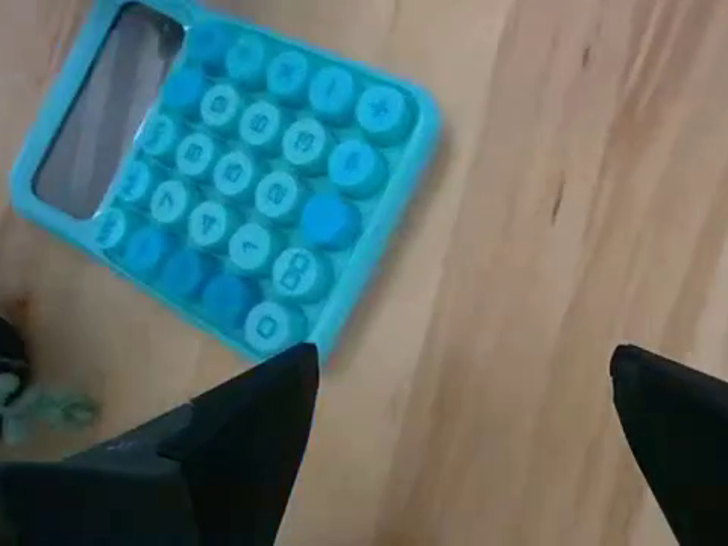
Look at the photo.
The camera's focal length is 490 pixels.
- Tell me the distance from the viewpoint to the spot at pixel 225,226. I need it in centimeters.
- Around 17.5cm
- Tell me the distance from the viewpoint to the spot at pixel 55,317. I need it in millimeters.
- Around 233mm
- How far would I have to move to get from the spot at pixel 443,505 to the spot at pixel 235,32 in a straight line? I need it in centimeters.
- Around 18.7cm
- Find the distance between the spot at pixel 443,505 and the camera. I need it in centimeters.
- Around 16.2cm
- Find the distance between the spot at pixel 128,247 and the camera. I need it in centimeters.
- Around 18.9cm
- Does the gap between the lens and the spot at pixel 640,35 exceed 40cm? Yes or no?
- No
